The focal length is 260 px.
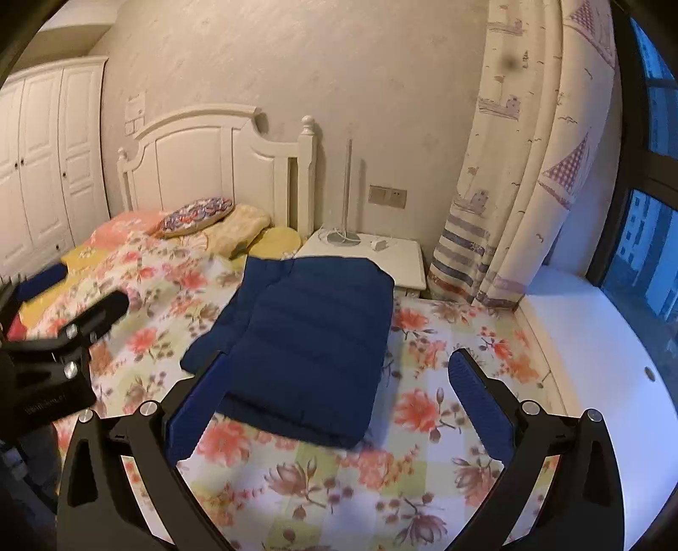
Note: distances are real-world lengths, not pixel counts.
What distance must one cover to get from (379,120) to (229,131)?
2.395ft

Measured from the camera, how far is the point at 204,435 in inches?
10.95

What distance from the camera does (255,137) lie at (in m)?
1.07

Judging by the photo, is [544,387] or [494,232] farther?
[494,232]

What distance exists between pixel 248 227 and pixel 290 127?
20.31 inches

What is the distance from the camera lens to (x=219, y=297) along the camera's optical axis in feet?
1.78

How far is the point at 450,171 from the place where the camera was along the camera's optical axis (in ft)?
3.40

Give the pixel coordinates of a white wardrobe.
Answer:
(46,160)

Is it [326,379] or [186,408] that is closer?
[186,408]

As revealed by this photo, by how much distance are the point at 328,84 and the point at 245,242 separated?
811 mm

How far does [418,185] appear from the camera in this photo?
110.3cm

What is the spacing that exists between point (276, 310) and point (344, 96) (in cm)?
105.2

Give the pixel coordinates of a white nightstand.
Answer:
(381, 259)

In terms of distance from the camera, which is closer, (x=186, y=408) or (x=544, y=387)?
(x=186, y=408)

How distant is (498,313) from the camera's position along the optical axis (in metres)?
0.54

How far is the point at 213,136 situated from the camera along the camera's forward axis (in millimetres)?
1094

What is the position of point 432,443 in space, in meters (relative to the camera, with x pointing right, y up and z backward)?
(0.127, -0.227, -0.295)

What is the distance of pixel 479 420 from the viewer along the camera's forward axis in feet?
0.26

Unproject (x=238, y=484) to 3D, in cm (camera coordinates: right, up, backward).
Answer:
(-12.6, -25.0, -22.9)
